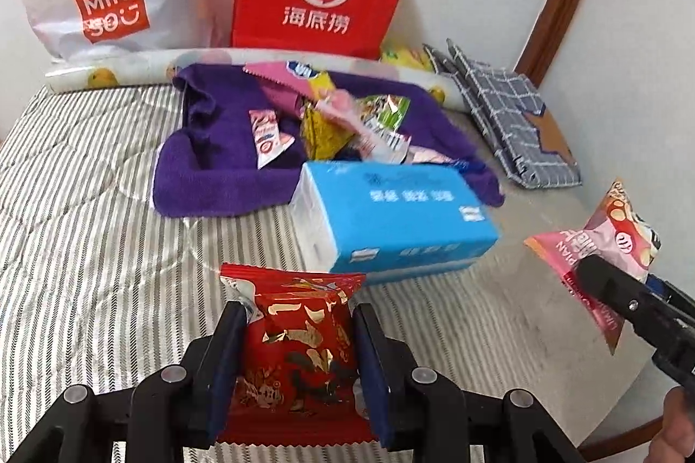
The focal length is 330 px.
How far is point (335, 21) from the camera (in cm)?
41.4
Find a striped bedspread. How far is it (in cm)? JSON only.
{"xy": [65, 248], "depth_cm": 21.8}
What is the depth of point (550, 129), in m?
0.507
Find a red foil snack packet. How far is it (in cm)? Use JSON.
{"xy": [296, 362], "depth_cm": 9.6}
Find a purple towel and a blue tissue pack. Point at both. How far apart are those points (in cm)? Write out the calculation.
Purple towel: pixel (212, 172), depth ≈ 24.7 cm
Blue tissue pack: pixel (393, 217), depth ≈ 22.5 cm
Offset in the image plane ≈ 13.6 cm
Depth offset = 24.7 - 22.5 = 2.2 cm
Distance = √(offset in the image plane² + depth offset²) = √(13.6² + 2.2²) = 13.8 cm
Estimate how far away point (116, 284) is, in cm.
21.2
